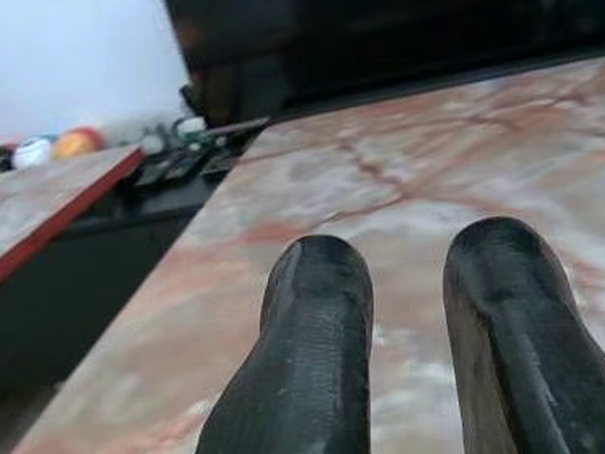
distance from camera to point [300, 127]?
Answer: 31.9 inches
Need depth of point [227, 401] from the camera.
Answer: 2.7 inches
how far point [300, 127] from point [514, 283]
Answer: 29.1 inches
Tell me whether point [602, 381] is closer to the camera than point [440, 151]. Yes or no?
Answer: yes
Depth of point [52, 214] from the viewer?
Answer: 29.3 inches
